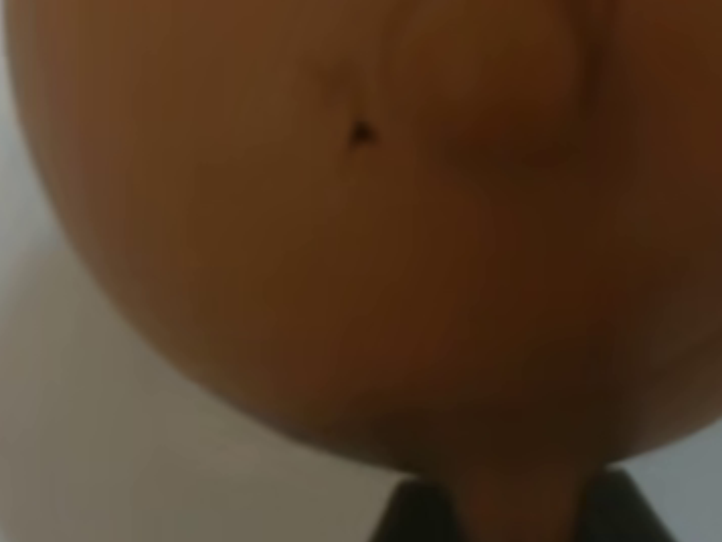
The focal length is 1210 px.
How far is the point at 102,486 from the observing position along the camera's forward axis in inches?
9.76

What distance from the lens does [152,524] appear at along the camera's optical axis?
0.251 m

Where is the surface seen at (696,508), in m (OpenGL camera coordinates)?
(0.075, -0.053, -0.272)

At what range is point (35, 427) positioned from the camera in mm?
243

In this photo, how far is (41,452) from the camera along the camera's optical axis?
24.5 cm

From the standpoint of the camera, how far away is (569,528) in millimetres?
106

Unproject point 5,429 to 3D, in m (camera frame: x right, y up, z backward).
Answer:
(-0.068, -0.030, -0.242)

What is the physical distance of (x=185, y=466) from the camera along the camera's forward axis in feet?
0.819

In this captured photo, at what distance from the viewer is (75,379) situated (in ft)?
0.795

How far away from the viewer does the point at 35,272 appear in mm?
236

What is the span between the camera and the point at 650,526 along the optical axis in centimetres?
10.0

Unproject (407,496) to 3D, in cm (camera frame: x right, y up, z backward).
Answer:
(0.4, -2.0, -11.2)
